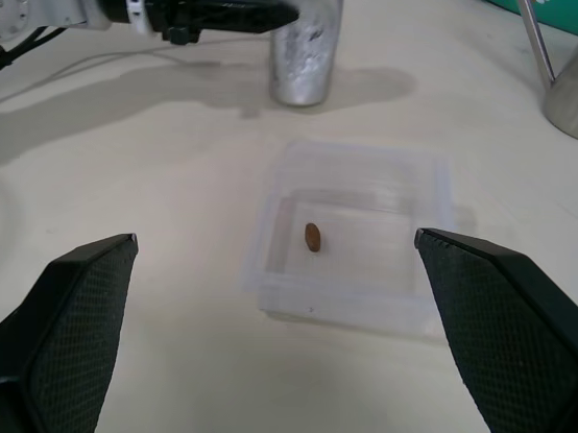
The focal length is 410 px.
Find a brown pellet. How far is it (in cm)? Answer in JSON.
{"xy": [312, 235], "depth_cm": 27.3}
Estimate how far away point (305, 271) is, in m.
0.271
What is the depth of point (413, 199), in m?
0.303
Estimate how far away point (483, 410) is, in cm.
7.5
